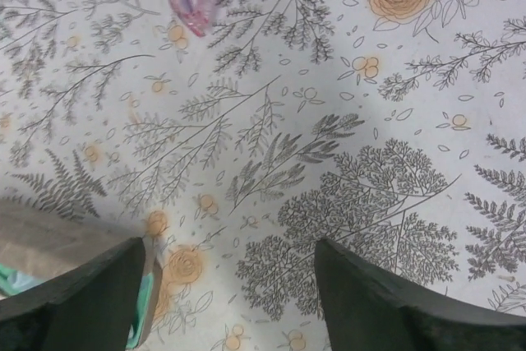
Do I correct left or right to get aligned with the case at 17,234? Left
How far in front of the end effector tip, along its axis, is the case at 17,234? 43 mm
